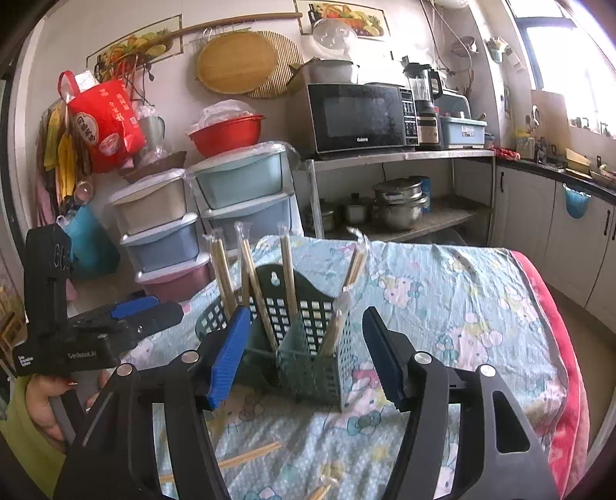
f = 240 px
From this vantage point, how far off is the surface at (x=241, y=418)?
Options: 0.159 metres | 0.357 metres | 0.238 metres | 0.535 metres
0.238 metres
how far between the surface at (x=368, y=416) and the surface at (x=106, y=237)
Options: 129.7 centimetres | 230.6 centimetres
129.7 centimetres
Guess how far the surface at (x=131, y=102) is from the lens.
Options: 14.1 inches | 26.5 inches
26.5 inches
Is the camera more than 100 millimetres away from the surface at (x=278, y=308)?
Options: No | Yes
Yes
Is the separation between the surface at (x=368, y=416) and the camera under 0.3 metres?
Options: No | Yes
Yes
